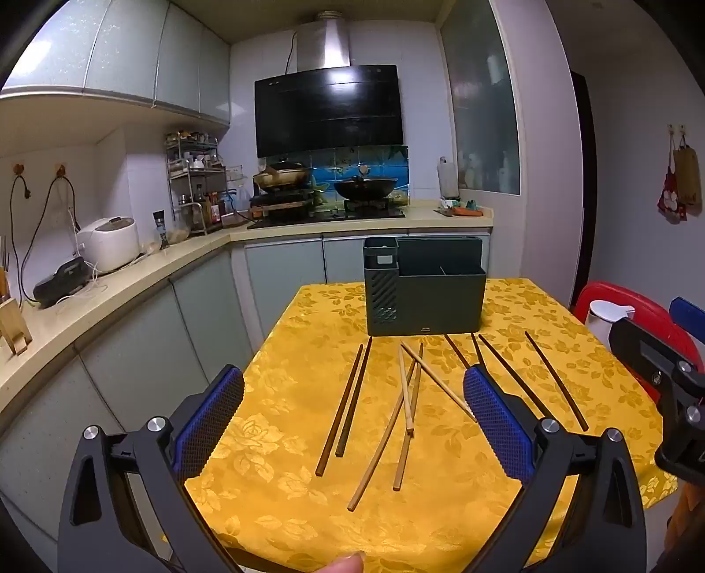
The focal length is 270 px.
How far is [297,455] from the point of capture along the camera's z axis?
256 millimetres

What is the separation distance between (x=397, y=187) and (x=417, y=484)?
62.50 inches

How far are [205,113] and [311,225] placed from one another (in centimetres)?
97.4

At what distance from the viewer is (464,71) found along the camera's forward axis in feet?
3.258

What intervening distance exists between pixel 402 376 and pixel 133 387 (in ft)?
2.273

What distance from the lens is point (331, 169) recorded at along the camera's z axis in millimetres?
1528

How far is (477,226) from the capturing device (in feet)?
3.527

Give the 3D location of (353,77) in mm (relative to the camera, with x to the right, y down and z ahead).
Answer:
(11, -1208, 1181)

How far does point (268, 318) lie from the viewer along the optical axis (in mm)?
1297

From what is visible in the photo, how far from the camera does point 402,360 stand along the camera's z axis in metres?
0.402

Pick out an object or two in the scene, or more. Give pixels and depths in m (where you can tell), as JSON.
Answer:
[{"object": "yellow tablecloth", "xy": [287, 485], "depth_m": 0.219}, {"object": "dark green utensil holder", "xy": [425, 291], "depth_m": 0.438}, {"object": "rice cooker", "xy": [110, 243]}, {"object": "kitchen counter", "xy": [132, 282], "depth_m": 0.566}]

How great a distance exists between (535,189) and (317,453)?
0.998 metres

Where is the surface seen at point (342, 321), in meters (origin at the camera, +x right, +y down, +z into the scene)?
(-0.018, 0.058, 0.543)

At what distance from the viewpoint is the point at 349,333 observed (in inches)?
19.57

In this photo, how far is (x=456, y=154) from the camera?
1.428 metres

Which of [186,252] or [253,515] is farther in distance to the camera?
[186,252]

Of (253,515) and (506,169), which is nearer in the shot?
(253,515)

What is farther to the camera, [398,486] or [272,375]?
[272,375]
